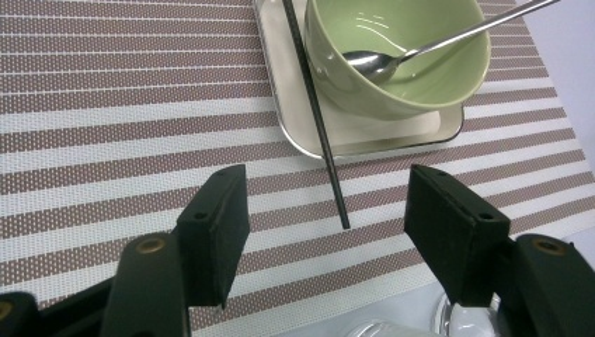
Operator: Is the separation between the spoon located at column 393, row 59 and the camera under 40 cm? (yes/no)
Robot: yes
Operator: How far is pixel column 250, row 289 from where the picture was taken, in centimeters?
Robot: 17.9
Operator: If you measured straight from the tray located at column 365, row 136 to the spoon located at column 393, row 59 with a ruler, what would you get, in centimeters?
Robot: 5.6
Operator: Do you think pixel column 319, row 163 or pixel column 587, row 162 is closer to the camera?
Robot: pixel column 319, row 163
Operator: What's the straight distance from pixel column 501, row 113 over to pixel column 587, row 162, in centimeters?
Robot: 10.7
